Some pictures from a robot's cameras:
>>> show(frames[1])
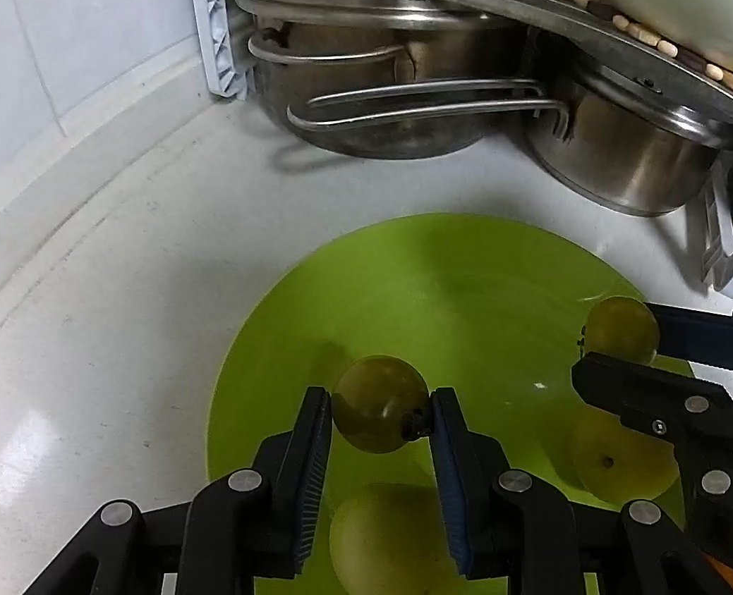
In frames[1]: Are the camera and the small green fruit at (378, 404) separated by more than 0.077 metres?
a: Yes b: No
a: Yes
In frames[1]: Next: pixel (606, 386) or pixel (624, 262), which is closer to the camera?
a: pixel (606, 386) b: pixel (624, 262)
a: pixel (606, 386)
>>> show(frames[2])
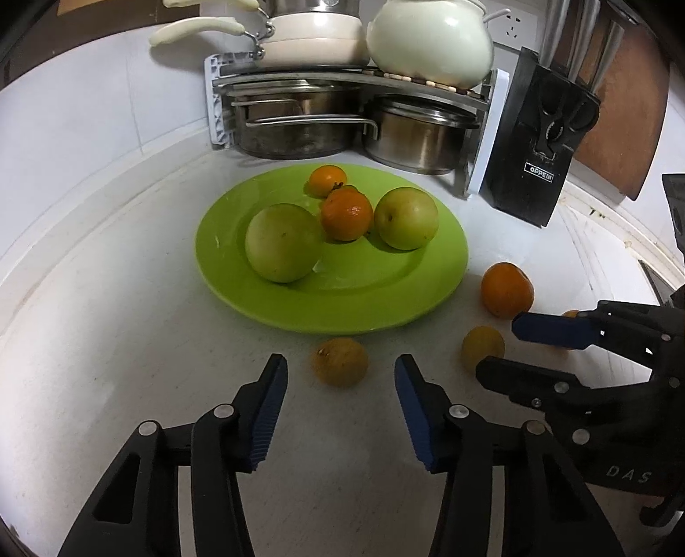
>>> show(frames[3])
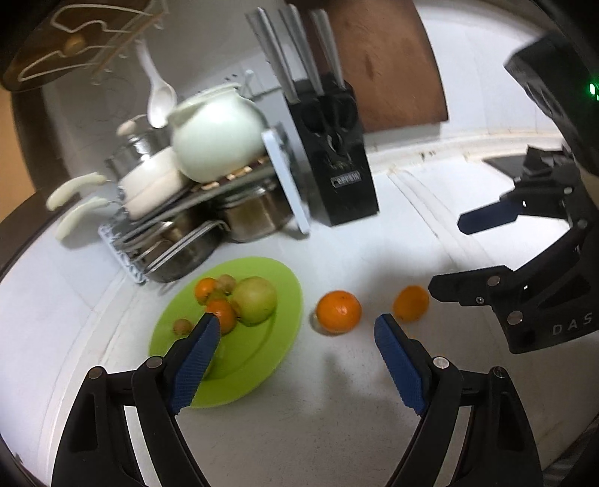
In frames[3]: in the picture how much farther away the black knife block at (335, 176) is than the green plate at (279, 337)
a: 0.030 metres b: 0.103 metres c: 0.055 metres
b: 0.103 metres
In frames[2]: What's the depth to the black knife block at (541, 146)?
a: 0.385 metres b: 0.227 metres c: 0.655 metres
b: 0.227 metres
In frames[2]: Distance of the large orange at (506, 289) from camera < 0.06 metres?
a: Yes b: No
b: No
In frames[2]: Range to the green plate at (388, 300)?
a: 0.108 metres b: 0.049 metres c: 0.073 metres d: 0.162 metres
d: 0.162 metres
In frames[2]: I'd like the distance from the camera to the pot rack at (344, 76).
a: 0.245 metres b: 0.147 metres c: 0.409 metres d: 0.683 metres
a: 0.245 metres
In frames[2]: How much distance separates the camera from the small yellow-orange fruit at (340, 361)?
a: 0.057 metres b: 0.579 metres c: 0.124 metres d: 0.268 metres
c: 0.124 metres
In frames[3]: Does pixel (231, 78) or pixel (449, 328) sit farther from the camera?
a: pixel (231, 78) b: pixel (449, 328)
a: pixel (231, 78)
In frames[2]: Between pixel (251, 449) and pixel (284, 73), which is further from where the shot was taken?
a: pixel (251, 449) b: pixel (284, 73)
b: pixel (284, 73)
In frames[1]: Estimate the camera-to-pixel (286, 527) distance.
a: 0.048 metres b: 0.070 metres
b: 0.070 metres
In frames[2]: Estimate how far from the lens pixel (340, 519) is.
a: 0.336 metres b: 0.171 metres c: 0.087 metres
c: 0.087 metres
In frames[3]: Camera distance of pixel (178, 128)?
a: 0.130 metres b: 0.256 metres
b: 0.256 metres
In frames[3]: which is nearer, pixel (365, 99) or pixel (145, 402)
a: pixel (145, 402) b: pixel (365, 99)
a: pixel (145, 402)
